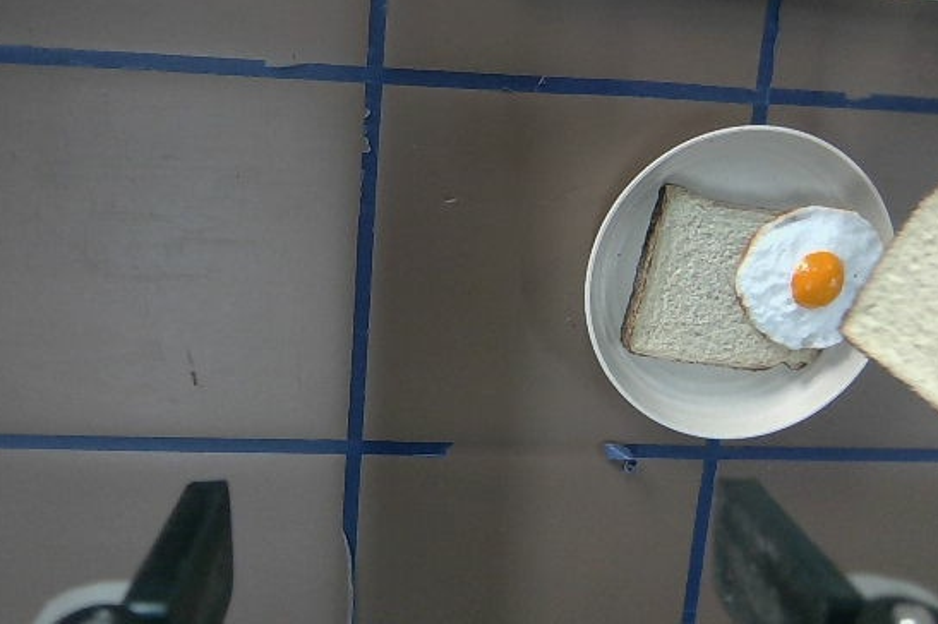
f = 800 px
**Calculate the gripper-frame translation, excluding approach, that aligns the gripper with the plate @ 779,168.**
Lining up the fingers on the plate @ 779,168 means moving them 8.5 in to the right and 1.9 in up.

**From the camera, how far is the plate @ 779,168?**
The plate @ 779,168 is at a depth of 19.3 in.

